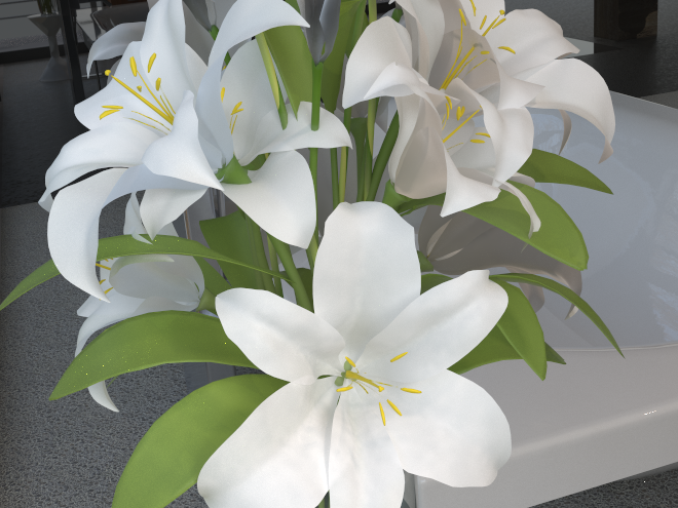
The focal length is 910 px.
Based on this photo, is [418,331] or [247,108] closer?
[418,331]

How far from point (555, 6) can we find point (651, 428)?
3.62 meters

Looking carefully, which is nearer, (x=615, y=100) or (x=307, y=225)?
(x=307, y=225)

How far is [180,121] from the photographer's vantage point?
49 centimetres

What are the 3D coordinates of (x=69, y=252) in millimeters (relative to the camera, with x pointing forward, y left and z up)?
(518, 154, 1)

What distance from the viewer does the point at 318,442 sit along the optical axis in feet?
1.91

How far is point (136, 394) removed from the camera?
2298 mm

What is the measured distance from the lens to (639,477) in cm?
170

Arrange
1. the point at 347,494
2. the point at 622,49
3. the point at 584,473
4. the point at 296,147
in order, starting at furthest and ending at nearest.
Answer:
1. the point at 622,49
2. the point at 584,473
3. the point at 296,147
4. the point at 347,494

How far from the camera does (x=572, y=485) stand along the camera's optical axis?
1138 mm

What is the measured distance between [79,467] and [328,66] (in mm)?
1582

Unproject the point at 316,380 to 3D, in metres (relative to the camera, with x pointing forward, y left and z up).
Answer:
(0.62, 0.01, -0.08)

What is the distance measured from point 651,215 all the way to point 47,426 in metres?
1.57

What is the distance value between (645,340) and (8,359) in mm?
1678

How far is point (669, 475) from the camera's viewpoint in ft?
6.04

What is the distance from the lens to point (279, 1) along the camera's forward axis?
53 centimetres

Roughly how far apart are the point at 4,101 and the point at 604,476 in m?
3.20

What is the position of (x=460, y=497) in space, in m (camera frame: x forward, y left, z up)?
(1.08, -0.14, -0.28)

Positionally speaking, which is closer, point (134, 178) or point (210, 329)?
point (134, 178)

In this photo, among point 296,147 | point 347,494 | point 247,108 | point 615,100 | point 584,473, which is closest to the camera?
point 347,494

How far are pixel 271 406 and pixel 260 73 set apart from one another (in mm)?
236

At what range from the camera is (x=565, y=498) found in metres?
1.80

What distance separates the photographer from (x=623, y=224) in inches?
94.6
